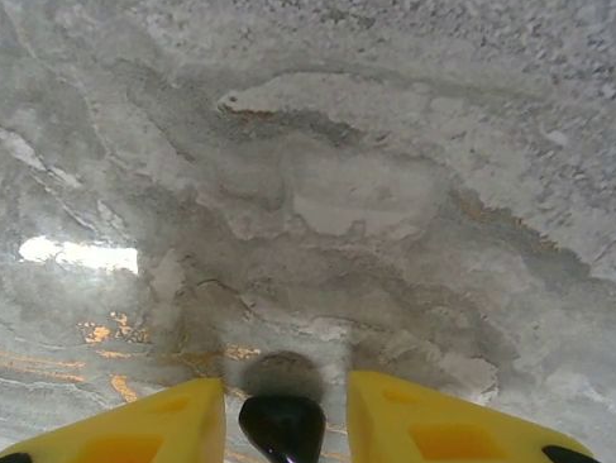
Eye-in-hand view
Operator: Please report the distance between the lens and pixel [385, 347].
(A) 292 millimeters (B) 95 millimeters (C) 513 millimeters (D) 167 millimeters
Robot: (B) 95 millimeters
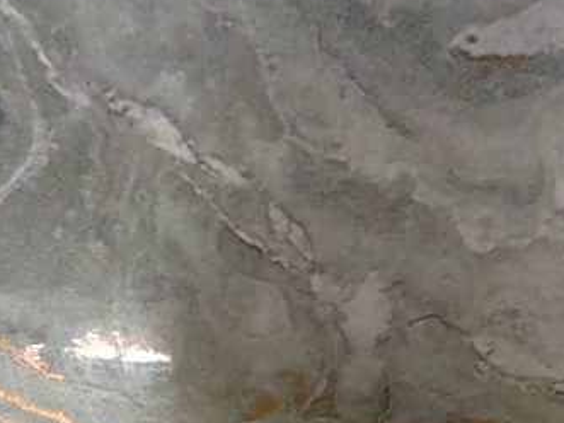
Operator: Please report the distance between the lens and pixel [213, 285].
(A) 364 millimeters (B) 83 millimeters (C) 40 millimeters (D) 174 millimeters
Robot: (B) 83 millimeters
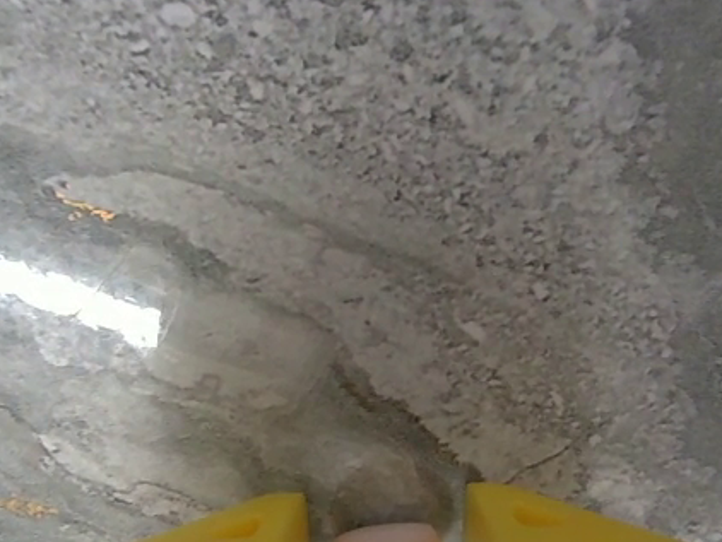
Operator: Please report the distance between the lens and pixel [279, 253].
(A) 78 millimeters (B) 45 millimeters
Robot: (A) 78 millimeters
